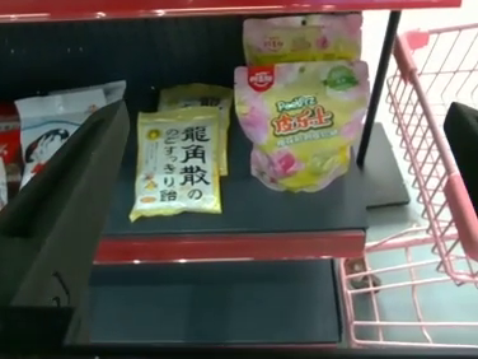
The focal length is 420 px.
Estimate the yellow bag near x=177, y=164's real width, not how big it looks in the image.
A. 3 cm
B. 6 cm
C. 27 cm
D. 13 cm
D
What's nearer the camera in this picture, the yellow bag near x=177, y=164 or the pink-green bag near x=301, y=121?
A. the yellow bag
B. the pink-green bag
B
